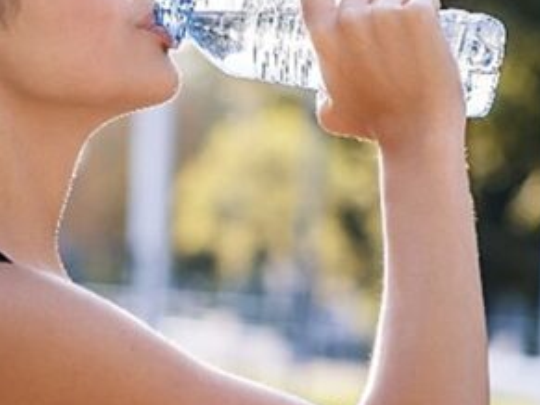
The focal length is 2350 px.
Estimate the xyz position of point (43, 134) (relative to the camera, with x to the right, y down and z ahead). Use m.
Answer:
(-0.21, -0.06, 2.20)

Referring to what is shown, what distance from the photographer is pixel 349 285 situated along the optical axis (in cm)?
5675

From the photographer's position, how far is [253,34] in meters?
2.76

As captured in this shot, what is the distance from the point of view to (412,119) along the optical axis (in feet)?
6.58

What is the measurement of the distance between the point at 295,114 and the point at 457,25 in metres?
34.6

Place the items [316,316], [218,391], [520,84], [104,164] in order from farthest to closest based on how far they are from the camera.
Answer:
[104,164], [316,316], [520,84], [218,391]

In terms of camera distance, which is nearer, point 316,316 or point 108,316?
point 108,316

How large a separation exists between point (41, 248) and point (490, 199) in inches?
1423

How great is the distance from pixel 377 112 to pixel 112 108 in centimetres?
28

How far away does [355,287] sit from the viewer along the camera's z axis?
56.6 metres

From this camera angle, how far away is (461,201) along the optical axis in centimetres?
199

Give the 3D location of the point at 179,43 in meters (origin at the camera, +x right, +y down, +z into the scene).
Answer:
(-0.09, -0.16, 2.31)

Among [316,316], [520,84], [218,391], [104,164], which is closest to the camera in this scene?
[218,391]

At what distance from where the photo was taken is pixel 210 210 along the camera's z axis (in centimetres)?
6285

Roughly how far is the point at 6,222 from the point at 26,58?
0.15 m

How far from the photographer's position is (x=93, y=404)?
191cm

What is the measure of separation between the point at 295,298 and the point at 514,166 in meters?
11.5

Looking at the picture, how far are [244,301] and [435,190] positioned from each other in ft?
171

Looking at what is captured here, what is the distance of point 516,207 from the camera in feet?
146

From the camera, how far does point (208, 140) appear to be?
231 ft

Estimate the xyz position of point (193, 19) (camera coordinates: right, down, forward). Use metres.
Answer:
(-0.08, -0.20, 2.52)

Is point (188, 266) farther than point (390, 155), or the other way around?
point (188, 266)

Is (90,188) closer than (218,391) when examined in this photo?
No
